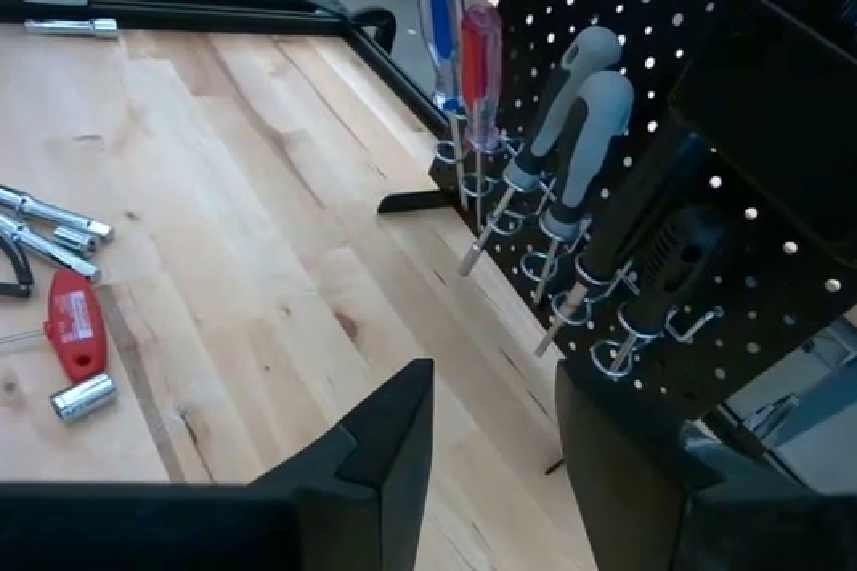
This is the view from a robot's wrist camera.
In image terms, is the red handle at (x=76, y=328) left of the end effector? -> yes
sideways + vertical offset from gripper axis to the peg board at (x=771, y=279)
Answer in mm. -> The alignment correction needed for the peg board at (x=771, y=279) in the gripper frame is 157 mm to the right and 36 mm down.
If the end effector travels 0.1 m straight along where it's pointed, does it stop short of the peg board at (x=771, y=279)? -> yes
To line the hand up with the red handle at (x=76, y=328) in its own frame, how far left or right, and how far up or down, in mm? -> Aligning the claw with the red handle at (x=76, y=328) in the tool frame takes 216 mm to the left and 67 mm down.
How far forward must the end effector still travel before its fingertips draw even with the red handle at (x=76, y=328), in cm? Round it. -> Around 16 cm forward.
